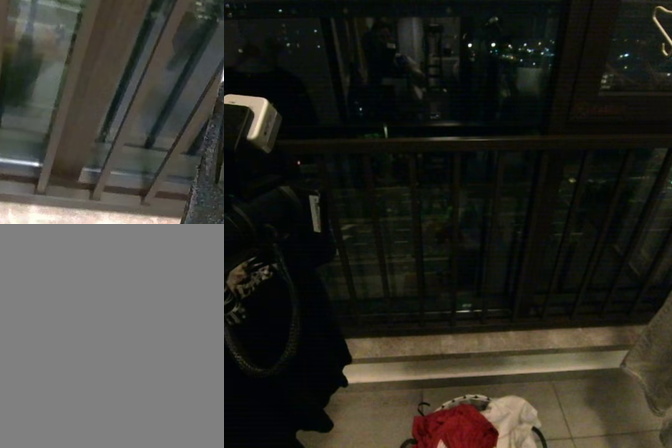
[request] Guess how far the spot at (53, 193) is from the lens.
(A) 581 mm
(B) 1155 mm
[reply] B
[request] Based on this photo, what's the distance between the spot at (30, 33) and the spot at (155, 223)?
(A) 609 mm
(B) 6005 mm
(C) 2801 mm
(D) 1306 mm
[reply] A
[request] If I drew a straight line from the spot at (123, 212) to the spot at (0, 158), how long would it be?
(A) 2689 mm
(B) 653 mm
(C) 1325 mm
(D) 322 mm
[reply] D
[request] Verify: the spot at (0, 158) has smaller depth from the camera than the spot at (30, 33).
(A) No
(B) Yes
[reply] A
